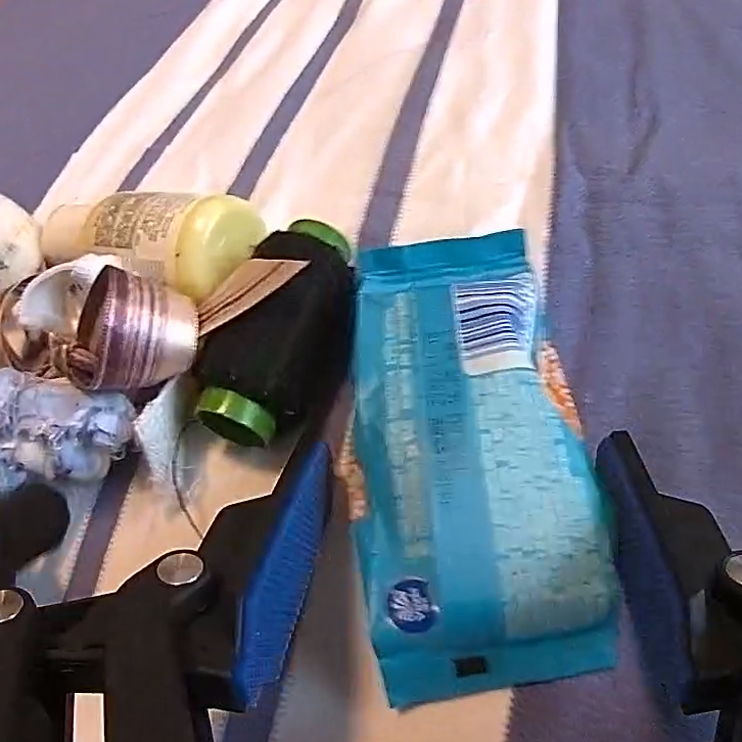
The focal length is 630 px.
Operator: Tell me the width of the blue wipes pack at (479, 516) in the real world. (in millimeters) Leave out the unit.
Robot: 41
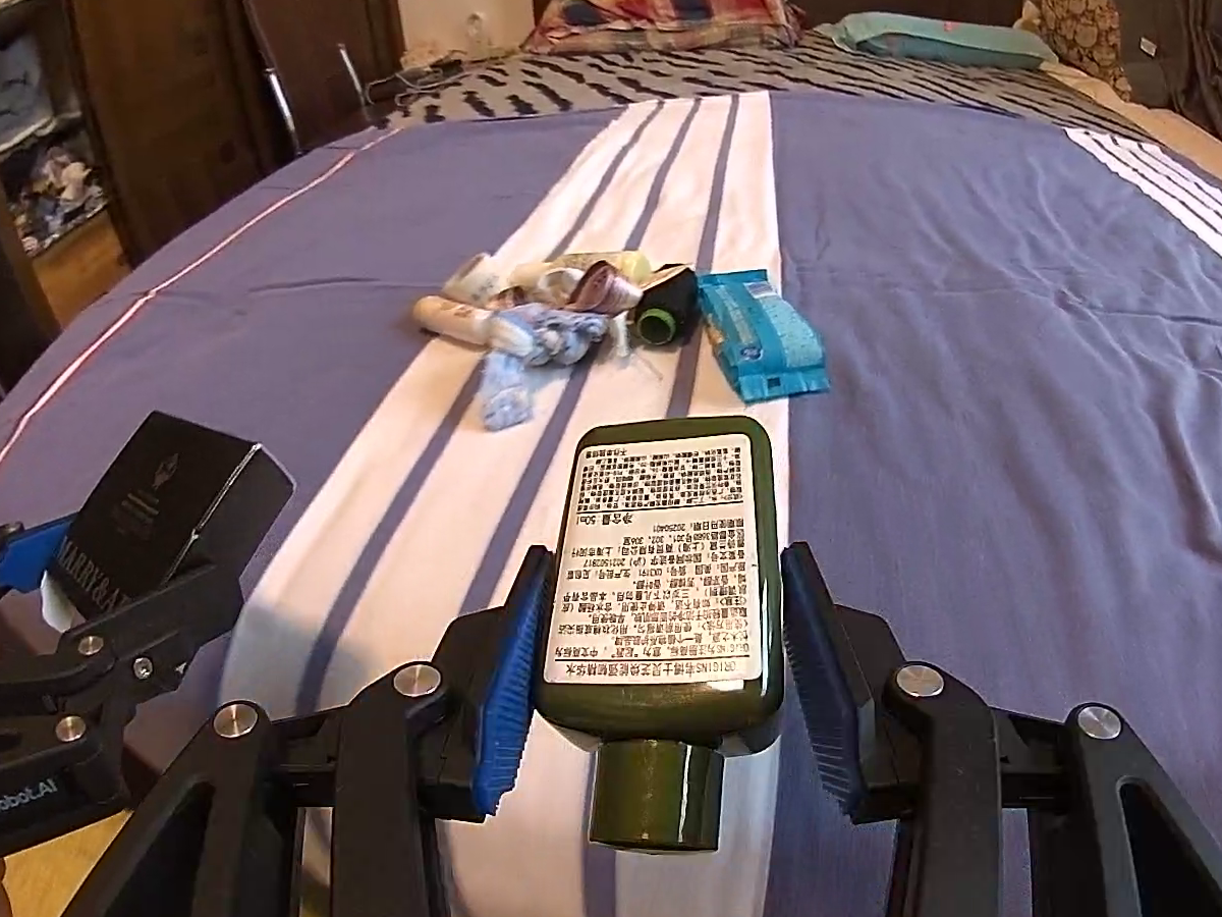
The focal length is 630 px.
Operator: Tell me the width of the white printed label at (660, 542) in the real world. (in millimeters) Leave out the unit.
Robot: 33
